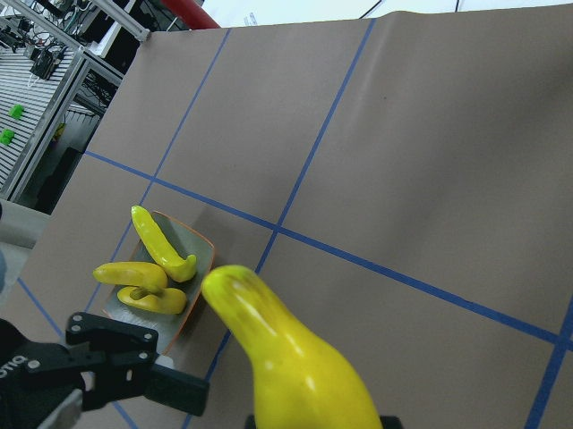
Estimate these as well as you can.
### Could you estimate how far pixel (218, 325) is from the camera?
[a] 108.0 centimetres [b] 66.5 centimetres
b

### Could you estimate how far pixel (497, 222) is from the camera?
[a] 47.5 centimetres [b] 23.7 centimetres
a

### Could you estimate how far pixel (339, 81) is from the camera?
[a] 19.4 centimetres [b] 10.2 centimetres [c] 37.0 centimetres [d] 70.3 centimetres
d

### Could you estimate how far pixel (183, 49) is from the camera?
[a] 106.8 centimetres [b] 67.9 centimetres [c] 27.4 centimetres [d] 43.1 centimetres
a

